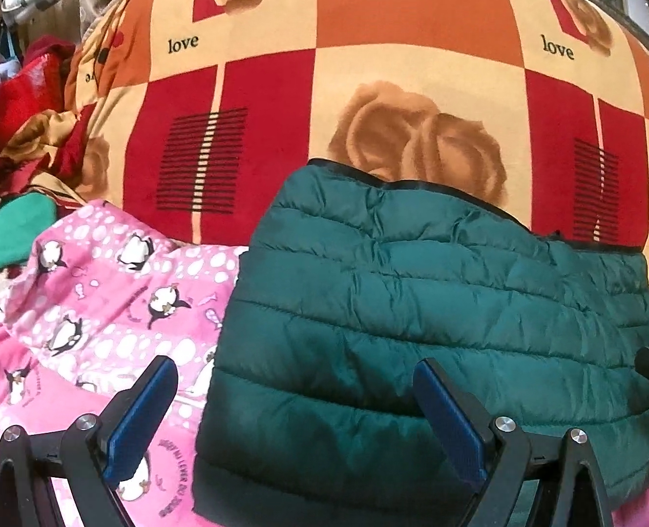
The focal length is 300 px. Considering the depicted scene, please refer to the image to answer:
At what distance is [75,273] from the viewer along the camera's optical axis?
0.256 metres

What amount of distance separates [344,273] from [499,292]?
100 mm

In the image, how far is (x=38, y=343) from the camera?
0.190m

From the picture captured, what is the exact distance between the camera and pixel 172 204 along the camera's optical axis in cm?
34.7

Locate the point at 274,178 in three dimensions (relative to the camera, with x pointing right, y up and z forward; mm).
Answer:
(-55, 96, 329)

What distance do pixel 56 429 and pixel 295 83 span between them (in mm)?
429

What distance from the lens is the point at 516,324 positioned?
15.4cm

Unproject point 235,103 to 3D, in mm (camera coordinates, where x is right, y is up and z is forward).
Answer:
(-108, 206, 335)

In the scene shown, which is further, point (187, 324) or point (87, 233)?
point (87, 233)

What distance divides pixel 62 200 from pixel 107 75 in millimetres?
230

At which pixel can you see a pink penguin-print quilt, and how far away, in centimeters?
[70,314], 22.7 centimeters

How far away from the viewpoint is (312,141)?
0.317 meters

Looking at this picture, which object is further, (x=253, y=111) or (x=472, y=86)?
(x=253, y=111)

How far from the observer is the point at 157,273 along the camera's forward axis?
0.292m

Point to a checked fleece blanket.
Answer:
(397, 89)

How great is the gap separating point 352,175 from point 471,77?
213 millimetres

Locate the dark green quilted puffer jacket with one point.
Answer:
[421, 323]

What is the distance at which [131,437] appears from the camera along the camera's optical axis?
0.063 metres

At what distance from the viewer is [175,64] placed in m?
0.332
